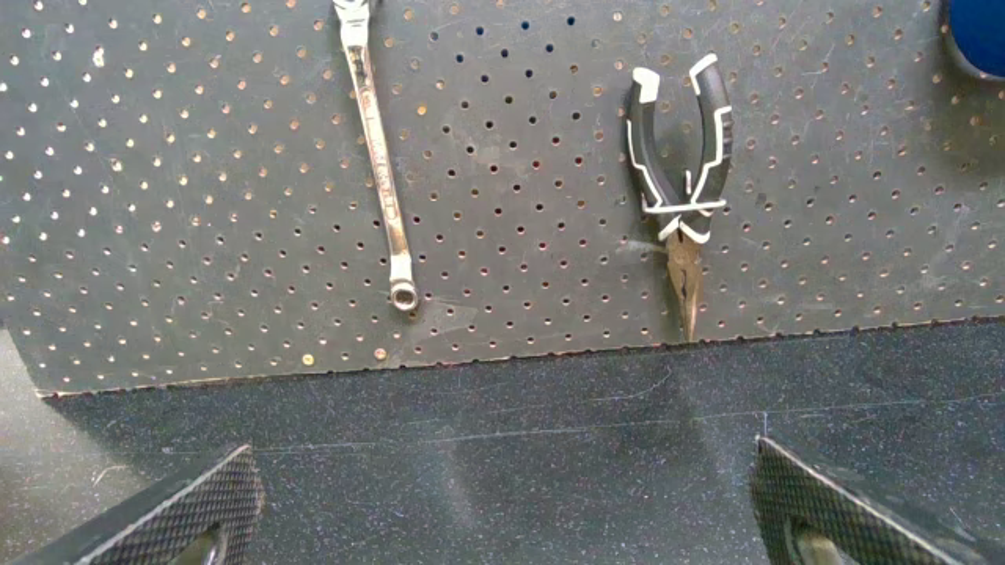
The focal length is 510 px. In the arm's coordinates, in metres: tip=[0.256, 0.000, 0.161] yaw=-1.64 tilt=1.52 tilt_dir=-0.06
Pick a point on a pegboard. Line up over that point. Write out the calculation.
Pegboard: at (193, 250)
Where the gripper would land: below the picture
Offset right in the picture: about -0.218 m
Offset up in the picture: about 0.220 m
Picture right, in the arm's axes = (cos(yaw), sin(yaw)) = (cos(-1.64), sin(-1.64)) = (-0.069, -0.998)
Picture up, in the arm's axes = (-sin(yaw), cos(yaw)) = (0.998, -0.069)
Move = offset right * picture right + offset up * picture up = -0.218 * (-0.069, -0.998) + 0.220 * (0.998, -0.069) = (0.235, 0.202) m
Target = tip + move = (0.256, 0.000) + (0.235, 0.202) = (0.491, 0.202) m
Distance to move = sqrt(0.235^2 + 0.202^2) = 0.310 m
Lined up to begin with (within 0.02 m)? 0.310 >= 0.02, so no
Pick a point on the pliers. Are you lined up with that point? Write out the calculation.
Pliers: at (685, 225)
Where the gripper would land: below the picture
Offset right in the picture: about 0.094 m
Offset up in the picture: about 0.212 m
Picture right, in the arm's axes = (cos(yaw), sin(yaw)) = (cos(-1.64), sin(-1.64)) = (-0.069, -0.998)
Picture up, in the arm's axes = (-sin(yaw), cos(yaw)) = (0.998, -0.069)
Move = offset right * picture right + offset up * picture up = 0.094 * (-0.069, -0.998) + 0.212 * (0.998, -0.069) = (0.205, -0.108) m
Target = tip + move = (0.256, 0.000) + (0.205, -0.108) = (0.461, -0.108) m
Distance to move = sqrt(0.205^2 + (-0.108)^2) = 0.232 m
Lined up (within 0.02 m)? 0.232 >= 0.02, so no
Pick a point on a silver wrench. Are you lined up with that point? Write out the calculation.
Silver wrench: at (354, 24)
Where the gripper would land: below the picture
Offset right in the picture: about -0.083 m
Offset up in the picture: about 0.228 m
Picture right, in the arm's axes = (cos(yaw), sin(yaw)) = (cos(-1.64), sin(-1.64)) = (-0.069, -0.998)
Picture up, in the arm's axes = (-sin(yaw), cos(yaw)) = (0.998, -0.069)
Move = offset right * picture right + offset up * picture up = -0.083 * (-0.069, -0.998) + 0.228 * (0.998, -0.069) = (0.233, 0.067) m
Target = tip + move = (0.256, 0.000) + (0.233, 0.067) = (0.489, 0.067) m
Distance to move = sqrt(0.233^2 + 0.067^2) = 0.242 m
Lined up (within 0.02 m)? 0.242 >= 0.02, so no
